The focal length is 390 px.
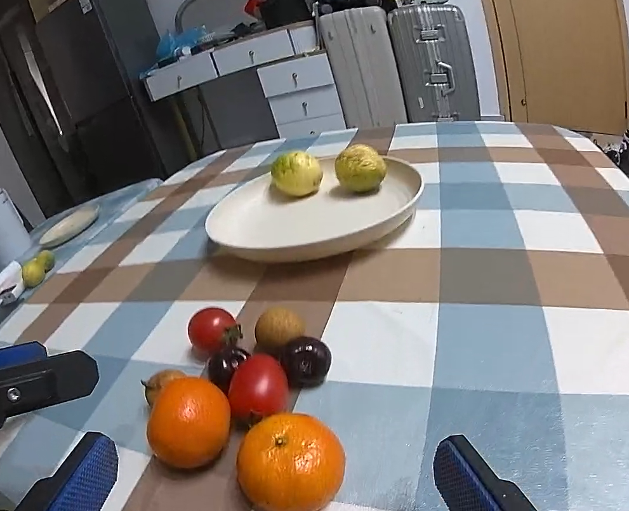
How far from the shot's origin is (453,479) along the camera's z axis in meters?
0.091

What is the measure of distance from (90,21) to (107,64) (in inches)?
12.13

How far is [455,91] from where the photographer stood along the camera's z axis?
1.620 m

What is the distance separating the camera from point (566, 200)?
307 mm

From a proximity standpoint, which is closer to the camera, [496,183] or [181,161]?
[496,183]

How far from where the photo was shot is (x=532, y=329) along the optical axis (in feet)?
0.624

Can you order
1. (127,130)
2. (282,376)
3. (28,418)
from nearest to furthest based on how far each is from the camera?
1. (282,376)
2. (28,418)
3. (127,130)

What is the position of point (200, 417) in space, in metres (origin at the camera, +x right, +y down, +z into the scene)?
(-0.047, 0.066, 0.146)

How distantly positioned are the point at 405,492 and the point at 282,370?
8.1cm

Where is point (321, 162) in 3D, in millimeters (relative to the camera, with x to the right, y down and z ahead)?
(9, -105, 427)

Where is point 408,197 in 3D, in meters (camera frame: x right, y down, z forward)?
(0.085, -0.054, 0.343)

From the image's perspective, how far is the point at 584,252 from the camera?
238mm

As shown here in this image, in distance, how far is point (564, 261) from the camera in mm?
235

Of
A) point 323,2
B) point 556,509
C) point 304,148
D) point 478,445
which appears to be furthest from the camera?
point 323,2

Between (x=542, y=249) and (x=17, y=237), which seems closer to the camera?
(x=542, y=249)

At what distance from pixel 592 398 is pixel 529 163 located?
324 millimetres

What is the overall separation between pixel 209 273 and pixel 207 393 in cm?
17.4

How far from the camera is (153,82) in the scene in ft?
6.008

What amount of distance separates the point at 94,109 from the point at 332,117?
4.603ft

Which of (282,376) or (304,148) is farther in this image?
(304,148)

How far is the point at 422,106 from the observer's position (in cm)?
170.7

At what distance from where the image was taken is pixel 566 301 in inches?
7.93

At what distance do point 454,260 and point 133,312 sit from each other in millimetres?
253
